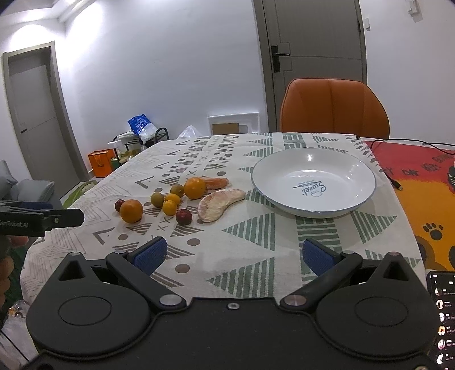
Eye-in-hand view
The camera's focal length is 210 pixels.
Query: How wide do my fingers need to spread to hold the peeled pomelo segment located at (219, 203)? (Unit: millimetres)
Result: 37 millimetres
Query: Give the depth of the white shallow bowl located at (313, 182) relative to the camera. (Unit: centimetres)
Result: 36.2 centimetres
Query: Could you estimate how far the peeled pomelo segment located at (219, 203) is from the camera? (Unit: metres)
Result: 0.334 metres
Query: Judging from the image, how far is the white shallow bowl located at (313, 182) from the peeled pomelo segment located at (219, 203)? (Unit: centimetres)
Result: 17.1 centimetres
